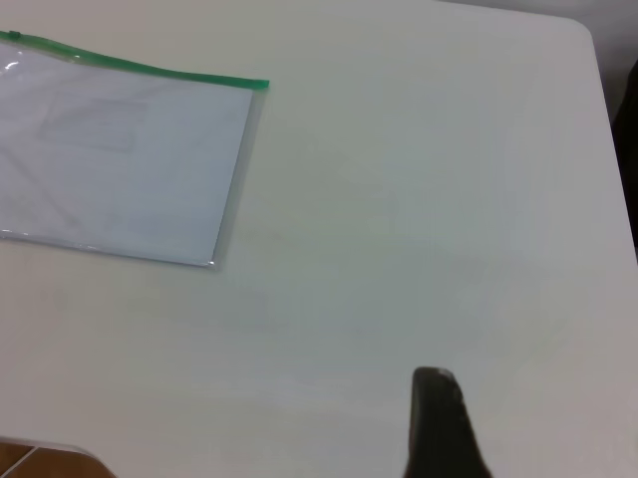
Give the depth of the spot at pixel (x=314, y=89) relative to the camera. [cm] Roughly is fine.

64 cm

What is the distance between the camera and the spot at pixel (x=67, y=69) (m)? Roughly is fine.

0.63 m

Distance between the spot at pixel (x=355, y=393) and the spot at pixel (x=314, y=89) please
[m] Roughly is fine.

0.33 m

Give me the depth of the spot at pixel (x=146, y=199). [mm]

552 mm

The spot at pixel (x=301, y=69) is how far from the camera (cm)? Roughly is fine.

66 cm

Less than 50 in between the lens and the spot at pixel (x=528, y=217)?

Yes

